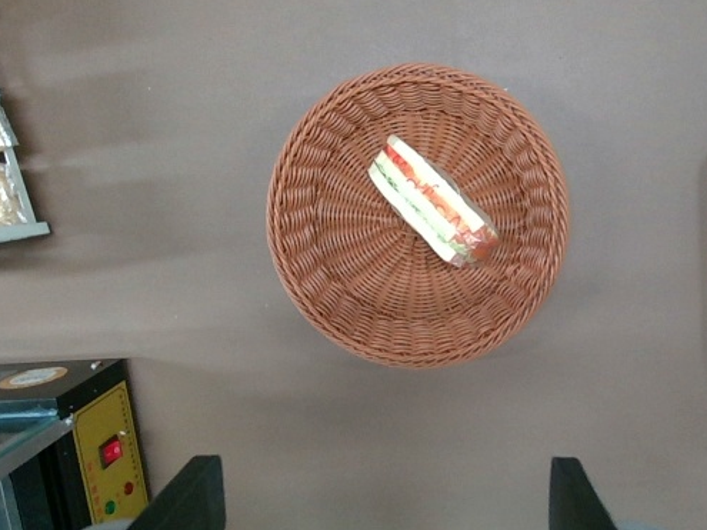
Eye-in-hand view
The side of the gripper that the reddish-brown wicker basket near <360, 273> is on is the left.
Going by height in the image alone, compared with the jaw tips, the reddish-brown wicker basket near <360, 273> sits higher.
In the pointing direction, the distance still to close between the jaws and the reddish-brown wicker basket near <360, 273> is 43 cm.
